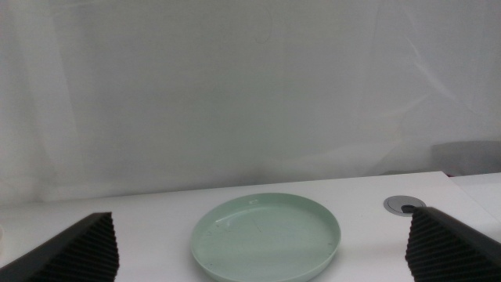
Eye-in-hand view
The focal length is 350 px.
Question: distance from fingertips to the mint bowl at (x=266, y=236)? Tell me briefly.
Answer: 0.348m, roughly.

